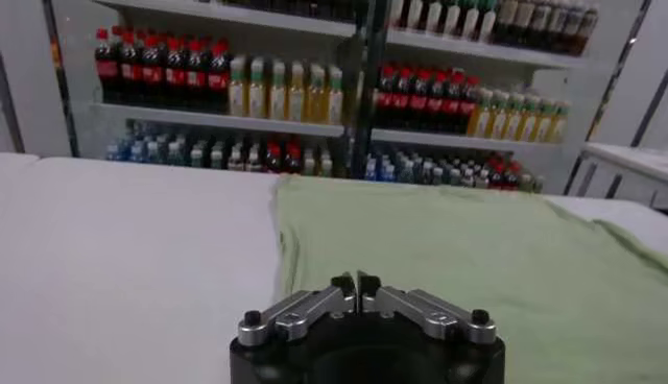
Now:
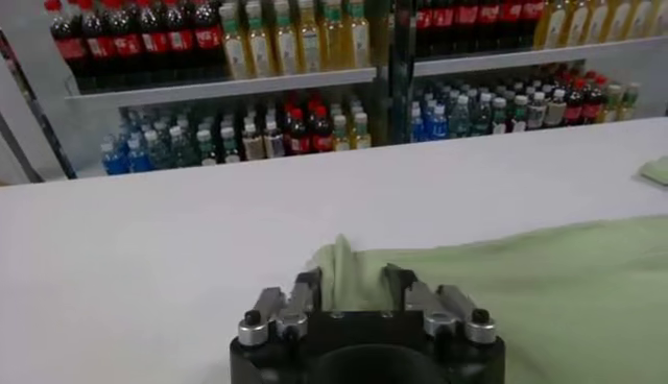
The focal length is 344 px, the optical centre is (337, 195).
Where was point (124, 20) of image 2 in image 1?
[155, 55]
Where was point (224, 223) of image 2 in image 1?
[218, 197]
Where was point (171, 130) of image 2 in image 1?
[170, 145]
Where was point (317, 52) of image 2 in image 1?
[300, 107]
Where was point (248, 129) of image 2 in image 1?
[234, 156]
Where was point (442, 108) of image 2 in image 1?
[392, 167]
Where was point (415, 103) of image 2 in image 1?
[372, 160]
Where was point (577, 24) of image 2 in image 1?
[498, 124]
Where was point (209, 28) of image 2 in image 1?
[219, 74]
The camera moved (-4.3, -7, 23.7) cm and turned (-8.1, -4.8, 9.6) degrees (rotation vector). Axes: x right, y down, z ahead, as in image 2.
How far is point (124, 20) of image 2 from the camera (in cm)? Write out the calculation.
In image 1: (155, 55)
Lens distortion: small
With the camera's turn undone = (155, 55) rotated by (8.1, 4.8, -9.6) degrees = (155, 34)
Parallax in x = 155 - 124 = 31 px
Pixels from centre = 155 - 337 = -182 px
Depth = (focal length * move right - pixels from centre * move ahead) / parallax = (344 * (-4.3) - (-182) * 23.7) / 31 = (-1479.2 - (-4313.4)) / 31 = 2834.2 / 31 = 91.4 cm
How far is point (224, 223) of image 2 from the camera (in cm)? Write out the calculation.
In image 1: (218, 197)
Lens distortion: small
With the camera's turn undone = (218, 197) rotated by (8.1, 4.8, -9.6) degrees = (247, 166)
Parallax in y = 166 - 223 = -57 px
Pixels from centre = 166 - 195 = -29 px
Depth = (focal length * move down - pixels from centre * move ahead) / parallax = (344 * (-7) - (-29) * 23.7) / (-57) = (-2408 - (-687.3)) / (-57) = -1720.7 / (-57) = 30.2 cm
